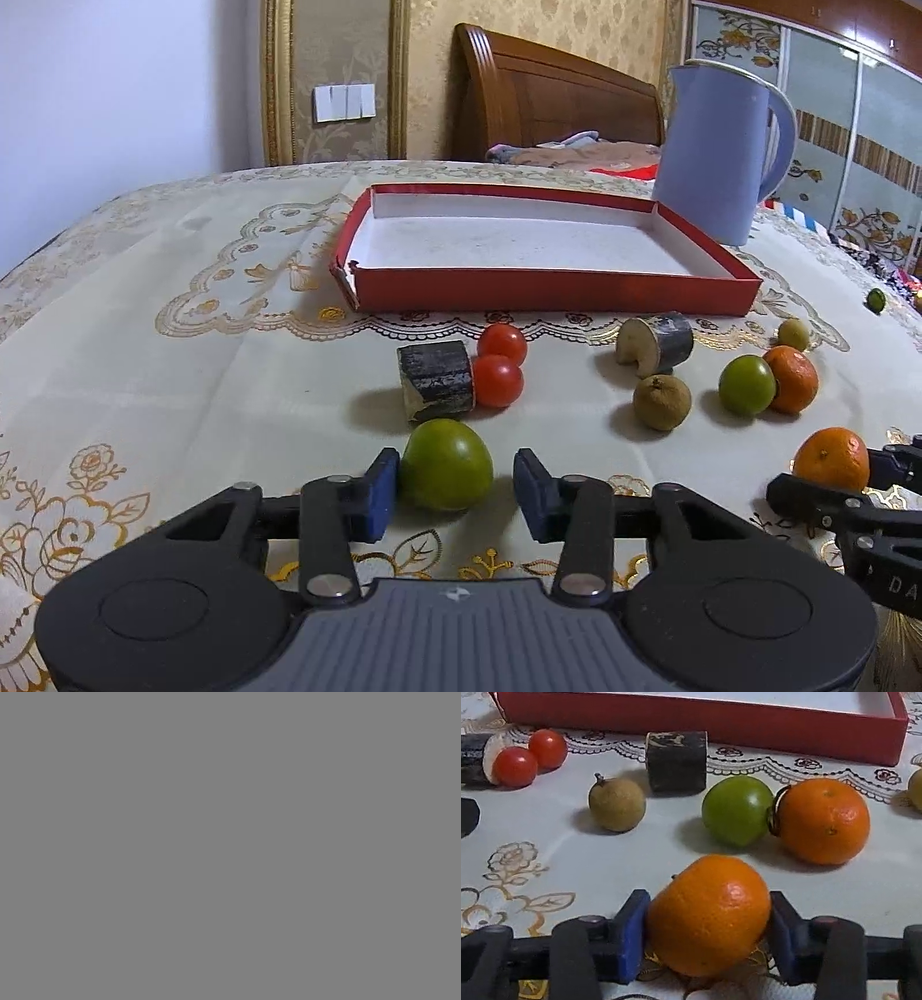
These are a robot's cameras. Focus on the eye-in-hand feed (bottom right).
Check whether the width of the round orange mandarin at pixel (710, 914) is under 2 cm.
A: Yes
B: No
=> B
